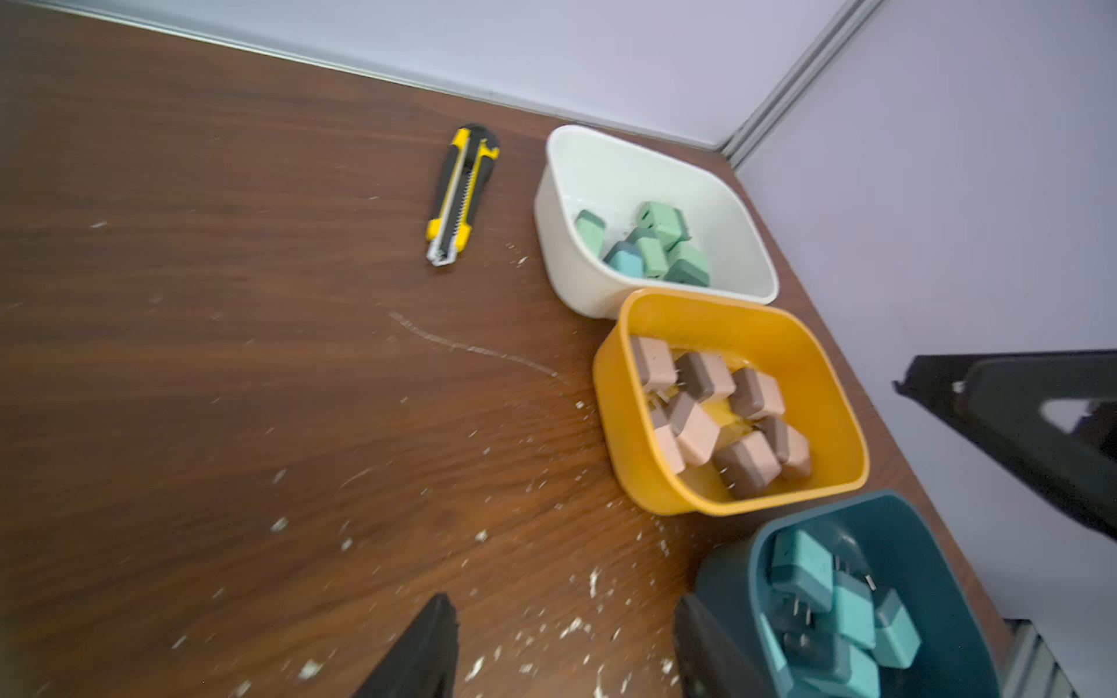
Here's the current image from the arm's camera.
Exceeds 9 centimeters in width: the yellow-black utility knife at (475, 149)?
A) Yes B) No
B)
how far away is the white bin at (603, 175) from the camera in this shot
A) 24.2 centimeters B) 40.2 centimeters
B)
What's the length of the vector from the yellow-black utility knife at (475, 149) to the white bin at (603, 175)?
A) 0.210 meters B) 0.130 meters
B)
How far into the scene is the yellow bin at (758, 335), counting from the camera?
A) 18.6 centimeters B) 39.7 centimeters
B)
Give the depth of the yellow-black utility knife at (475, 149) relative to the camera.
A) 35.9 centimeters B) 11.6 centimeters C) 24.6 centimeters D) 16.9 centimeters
A)
